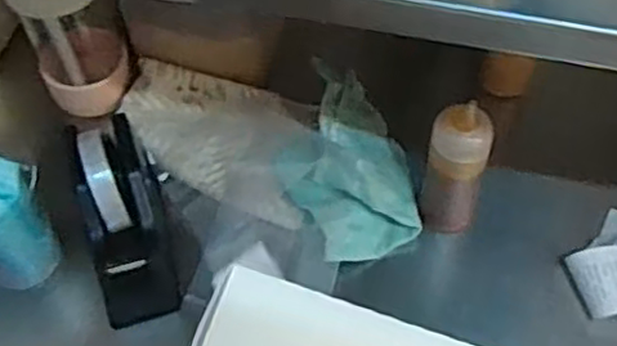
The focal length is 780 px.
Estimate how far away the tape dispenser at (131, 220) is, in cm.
63.9
